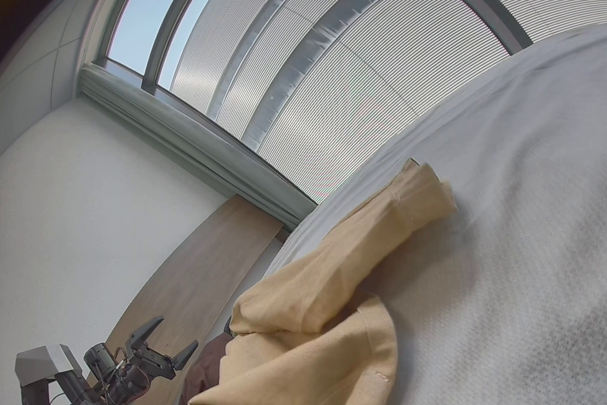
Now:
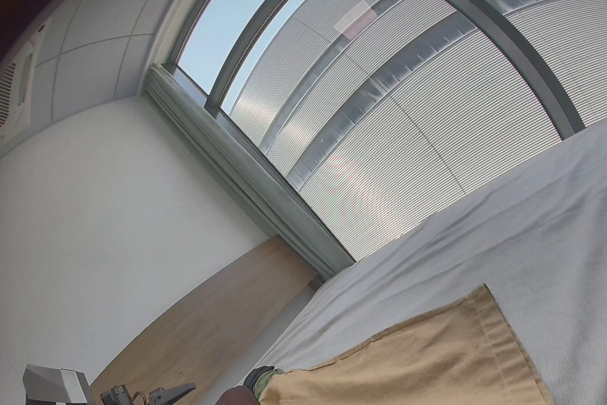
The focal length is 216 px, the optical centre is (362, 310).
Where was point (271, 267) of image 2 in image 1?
[236, 227]
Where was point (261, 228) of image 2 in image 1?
[218, 191]
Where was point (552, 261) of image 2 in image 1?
[473, 125]
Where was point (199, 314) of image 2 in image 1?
[173, 285]
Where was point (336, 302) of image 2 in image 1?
[300, 239]
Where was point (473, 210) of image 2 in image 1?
[419, 125]
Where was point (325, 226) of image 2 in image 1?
[283, 176]
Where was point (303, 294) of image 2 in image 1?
[272, 247]
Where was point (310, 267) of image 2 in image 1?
[275, 220]
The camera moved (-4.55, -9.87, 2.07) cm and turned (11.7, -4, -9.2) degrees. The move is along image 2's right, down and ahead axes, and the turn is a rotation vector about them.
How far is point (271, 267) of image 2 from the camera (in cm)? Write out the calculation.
Match in image 1: (236, 227)
Lens distortion: too large to triangulate
Depth by eye ≈ 122.8 cm
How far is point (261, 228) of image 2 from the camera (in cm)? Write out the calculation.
Match in image 1: (218, 191)
Lens distortion: too large to triangulate
Depth by eye ≈ 133.0 cm
